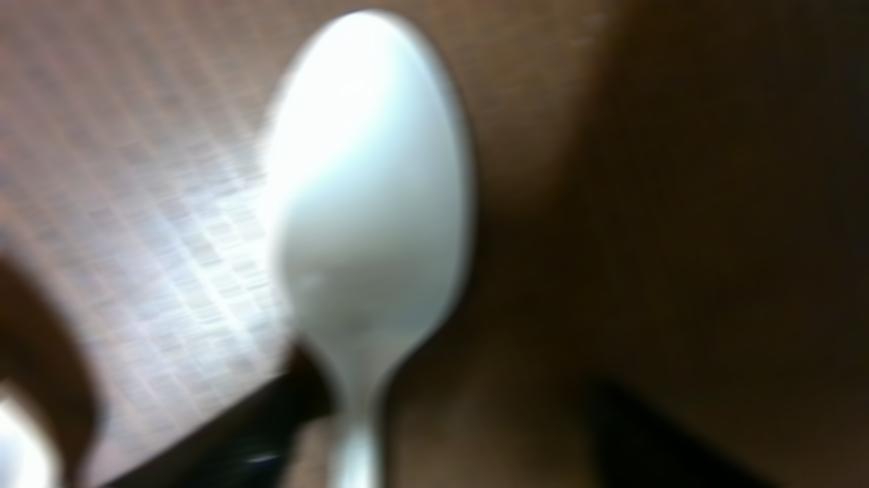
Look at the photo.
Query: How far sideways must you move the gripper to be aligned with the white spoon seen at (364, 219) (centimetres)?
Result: 1.2 centimeters to the left
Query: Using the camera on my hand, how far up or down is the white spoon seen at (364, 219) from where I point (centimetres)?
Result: 4.1 centimeters up
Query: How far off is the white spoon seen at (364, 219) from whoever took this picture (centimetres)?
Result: approx. 8.0 centimeters
